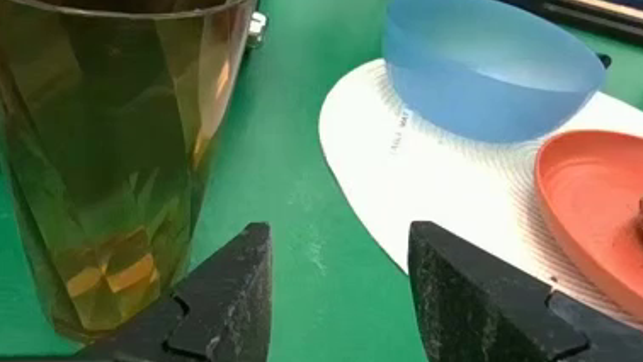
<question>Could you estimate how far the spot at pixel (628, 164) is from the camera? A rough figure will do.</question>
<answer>From where the picture was taken, the spot at pixel (628, 164) is about 17 inches away.</answer>
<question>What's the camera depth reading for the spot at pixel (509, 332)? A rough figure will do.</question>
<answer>The spot at pixel (509, 332) has a depth from the camera of 3 inches.</answer>
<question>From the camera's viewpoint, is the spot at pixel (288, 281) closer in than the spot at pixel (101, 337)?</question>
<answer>Nope.</answer>
